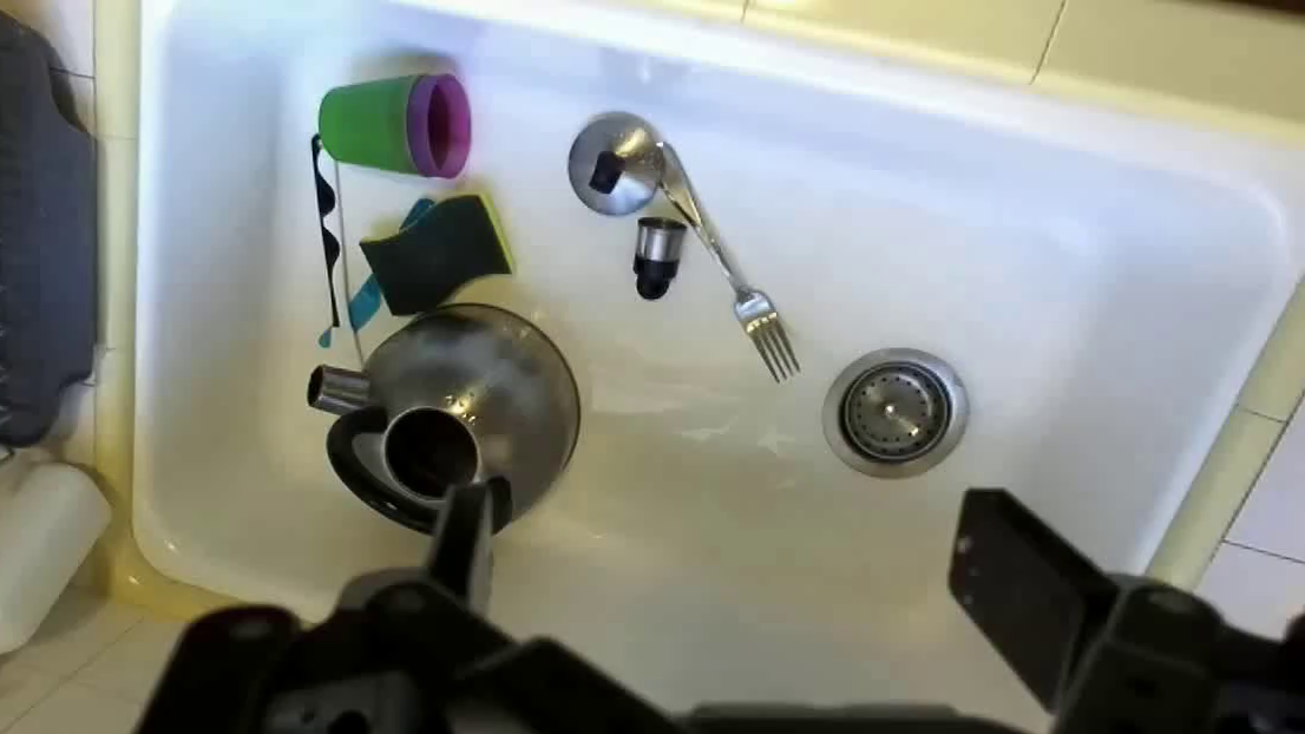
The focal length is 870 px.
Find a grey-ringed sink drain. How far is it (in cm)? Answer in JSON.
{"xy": [898, 402], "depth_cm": 70.8}
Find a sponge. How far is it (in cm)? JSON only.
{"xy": [447, 249], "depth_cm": 71.2}
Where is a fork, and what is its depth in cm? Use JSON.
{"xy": [756, 314], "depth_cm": 69.2}
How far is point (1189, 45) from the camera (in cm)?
43.6
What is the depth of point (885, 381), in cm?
70.4
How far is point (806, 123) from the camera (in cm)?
62.3
